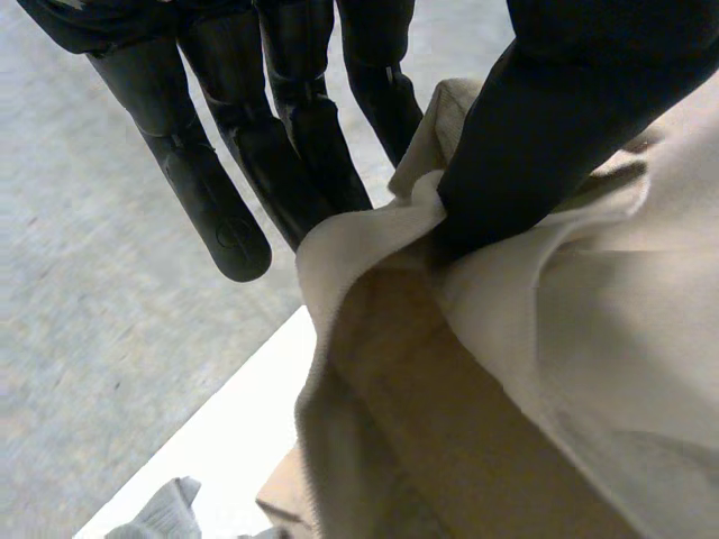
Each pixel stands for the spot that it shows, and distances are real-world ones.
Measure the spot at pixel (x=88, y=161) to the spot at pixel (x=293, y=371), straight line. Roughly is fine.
Roughly 386 mm.
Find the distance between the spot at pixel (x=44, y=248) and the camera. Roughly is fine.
Estimated at 539 mm.
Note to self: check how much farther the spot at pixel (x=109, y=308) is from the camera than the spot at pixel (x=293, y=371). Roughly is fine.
The gap is 87 mm.
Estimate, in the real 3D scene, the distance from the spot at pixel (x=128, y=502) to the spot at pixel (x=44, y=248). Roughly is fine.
Just about 323 mm.
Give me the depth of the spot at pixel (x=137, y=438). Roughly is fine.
About 576 mm.
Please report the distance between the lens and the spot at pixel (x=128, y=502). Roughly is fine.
It's about 512 mm away.
